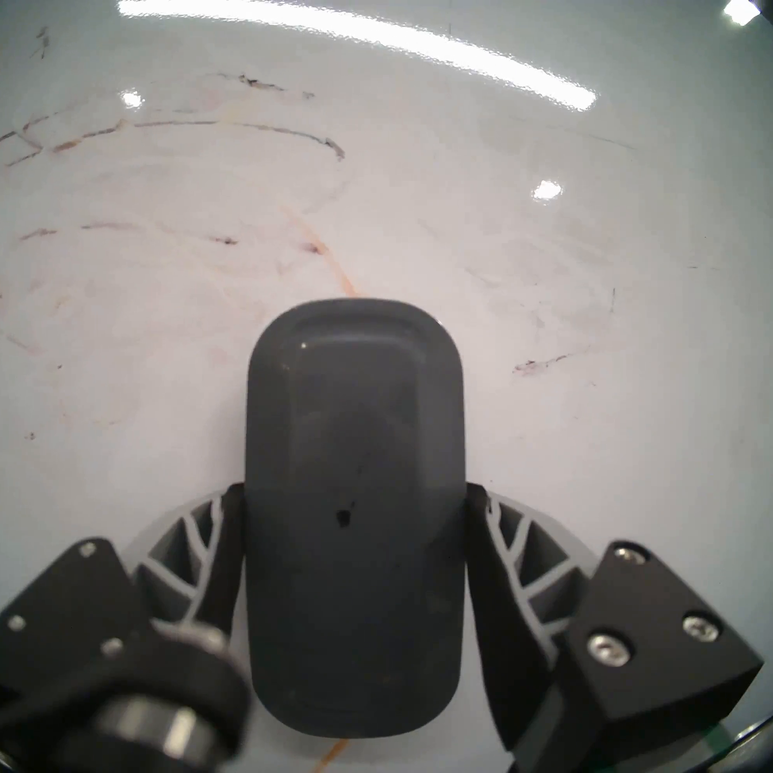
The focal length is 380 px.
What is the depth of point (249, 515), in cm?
9.7
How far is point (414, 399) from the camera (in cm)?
9.4
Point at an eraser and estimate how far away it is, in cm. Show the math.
Position in the image: (353, 486)
Edges: (243, 516), (463, 519)
Size in pixels = sqrt((463 - 243)^2 + (519 - 516)^2) = 220 px
Actual size: about 5.8 cm
Distance from the camera = focal length * actual size / size in pixels = 380 * 5.8 / 220 = 10.0 cm
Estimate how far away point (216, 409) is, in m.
0.120
